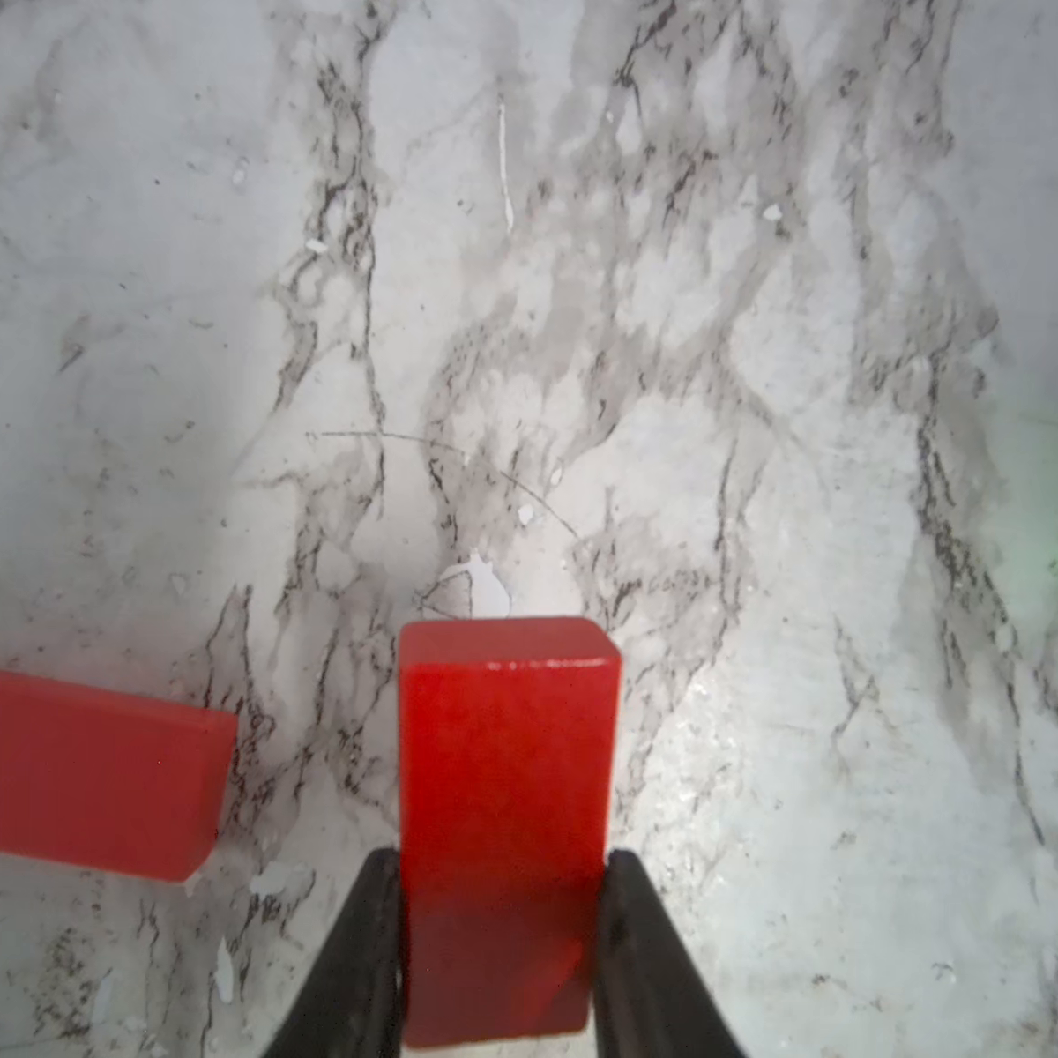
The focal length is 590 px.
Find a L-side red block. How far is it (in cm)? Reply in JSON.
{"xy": [508, 689], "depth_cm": 7.5}
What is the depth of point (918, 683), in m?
0.151
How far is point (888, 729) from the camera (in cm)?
14.9
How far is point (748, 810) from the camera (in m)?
0.145
